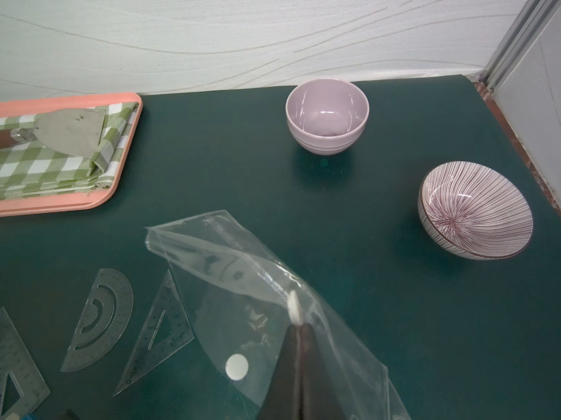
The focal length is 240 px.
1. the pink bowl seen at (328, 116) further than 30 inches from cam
no
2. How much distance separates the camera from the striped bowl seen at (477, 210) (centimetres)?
Around 27.8 centimetres.
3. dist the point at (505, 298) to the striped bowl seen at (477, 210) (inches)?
Straight line: 3.9 inches.
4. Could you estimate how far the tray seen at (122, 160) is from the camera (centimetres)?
It's roughly 38.2 centimetres from the lens.
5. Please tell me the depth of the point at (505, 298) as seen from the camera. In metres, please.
It's about 0.255 metres away.
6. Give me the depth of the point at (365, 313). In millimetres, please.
Roughly 263 millimetres.
